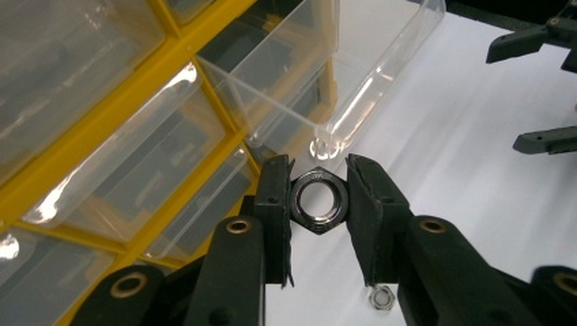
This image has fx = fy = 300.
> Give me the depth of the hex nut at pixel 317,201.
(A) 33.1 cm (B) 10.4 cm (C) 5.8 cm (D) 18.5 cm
(A) 33.1 cm
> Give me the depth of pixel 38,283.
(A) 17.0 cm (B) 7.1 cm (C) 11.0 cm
(A) 17.0 cm
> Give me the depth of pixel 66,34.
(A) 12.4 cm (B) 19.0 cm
(A) 12.4 cm
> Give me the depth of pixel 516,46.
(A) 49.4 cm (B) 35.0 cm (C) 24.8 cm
(C) 24.8 cm
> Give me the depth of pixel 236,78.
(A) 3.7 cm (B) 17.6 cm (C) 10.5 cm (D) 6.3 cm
(B) 17.6 cm
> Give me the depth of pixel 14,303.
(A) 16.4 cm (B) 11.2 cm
(A) 16.4 cm
